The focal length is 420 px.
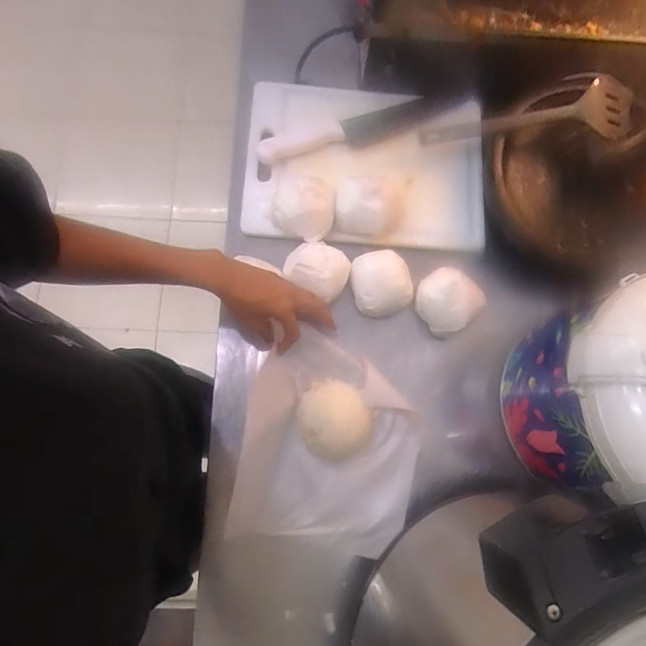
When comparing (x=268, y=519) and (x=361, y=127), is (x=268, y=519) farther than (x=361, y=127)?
No

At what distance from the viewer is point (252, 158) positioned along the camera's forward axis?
1.898ft

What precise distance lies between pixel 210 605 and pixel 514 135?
0.708 metres

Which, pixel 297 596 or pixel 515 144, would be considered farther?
pixel 515 144

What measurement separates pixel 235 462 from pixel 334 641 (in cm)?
23.8

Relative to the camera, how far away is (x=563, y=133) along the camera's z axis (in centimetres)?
59.3

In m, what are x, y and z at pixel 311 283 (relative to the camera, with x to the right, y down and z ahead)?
(-0.014, -0.050, 0.546)

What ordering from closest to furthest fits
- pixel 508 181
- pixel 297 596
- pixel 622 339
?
pixel 622 339 < pixel 297 596 < pixel 508 181

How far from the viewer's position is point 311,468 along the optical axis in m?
0.535

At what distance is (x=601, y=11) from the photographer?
51.1 centimetres

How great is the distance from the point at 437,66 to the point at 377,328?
0.381 m

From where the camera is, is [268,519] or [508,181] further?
[508,181]

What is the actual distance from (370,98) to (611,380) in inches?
19.48

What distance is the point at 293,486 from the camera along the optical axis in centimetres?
53.2

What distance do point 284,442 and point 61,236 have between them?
1.097 feet

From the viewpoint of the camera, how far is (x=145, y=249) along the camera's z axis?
0.426m

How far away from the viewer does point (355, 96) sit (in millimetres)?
638

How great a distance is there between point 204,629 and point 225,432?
8.72 inches

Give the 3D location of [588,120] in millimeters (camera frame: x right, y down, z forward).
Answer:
(343, -262, 548)

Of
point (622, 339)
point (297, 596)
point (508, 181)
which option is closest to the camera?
point (622, 339)

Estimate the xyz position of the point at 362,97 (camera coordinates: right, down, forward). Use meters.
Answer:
(0.058, -0.334, 0.628)

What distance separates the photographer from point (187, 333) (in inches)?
52.46

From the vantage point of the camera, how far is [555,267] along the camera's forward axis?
0.601 meters
